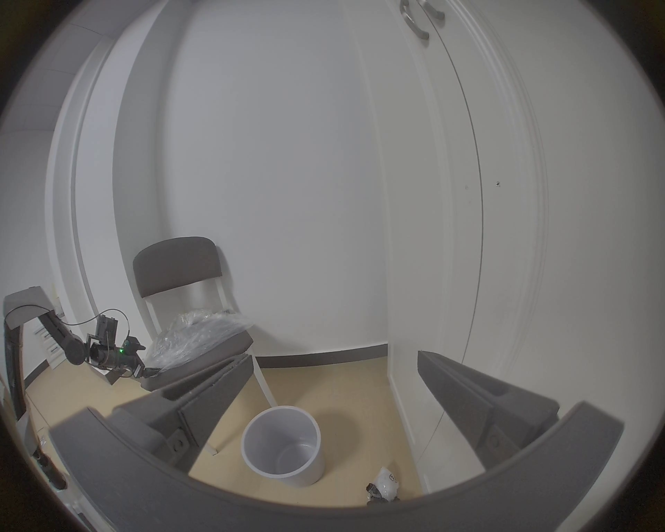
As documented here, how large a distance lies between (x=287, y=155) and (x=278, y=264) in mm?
468

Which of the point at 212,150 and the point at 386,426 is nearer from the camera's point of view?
the point at 386,426

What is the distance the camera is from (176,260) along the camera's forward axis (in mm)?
609

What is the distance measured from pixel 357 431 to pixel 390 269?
63.9cm

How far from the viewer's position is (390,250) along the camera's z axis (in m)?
0.501

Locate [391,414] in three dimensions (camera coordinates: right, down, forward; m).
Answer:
(0.245, 0.607, 0.590)

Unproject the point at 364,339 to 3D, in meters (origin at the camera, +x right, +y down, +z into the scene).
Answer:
(0.170, 0.382, 0.896)

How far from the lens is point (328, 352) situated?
0.910 metres

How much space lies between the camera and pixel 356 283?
2.662 feet

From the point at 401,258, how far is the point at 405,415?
1.682 feet

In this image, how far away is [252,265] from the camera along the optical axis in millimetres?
781

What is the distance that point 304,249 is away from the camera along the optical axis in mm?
766

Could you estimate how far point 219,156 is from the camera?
644 millimetres

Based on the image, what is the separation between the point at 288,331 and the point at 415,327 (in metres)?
0.681

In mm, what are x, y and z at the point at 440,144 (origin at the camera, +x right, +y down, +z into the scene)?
(145, -162, 186)

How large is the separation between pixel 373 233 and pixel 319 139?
46.1cm

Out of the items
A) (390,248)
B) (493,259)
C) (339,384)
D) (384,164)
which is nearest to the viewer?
(493,259)

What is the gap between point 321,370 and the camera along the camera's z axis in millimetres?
896

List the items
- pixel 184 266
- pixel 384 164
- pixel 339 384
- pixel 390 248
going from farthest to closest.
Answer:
pixel 339 384 → pixel 184 266 → pixel 390 248 → pixel 384 164

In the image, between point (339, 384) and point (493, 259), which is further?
point (339, 384)

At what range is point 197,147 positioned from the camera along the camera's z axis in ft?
2.049

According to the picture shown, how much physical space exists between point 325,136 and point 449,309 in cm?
75.5

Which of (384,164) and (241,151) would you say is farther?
(241,151)
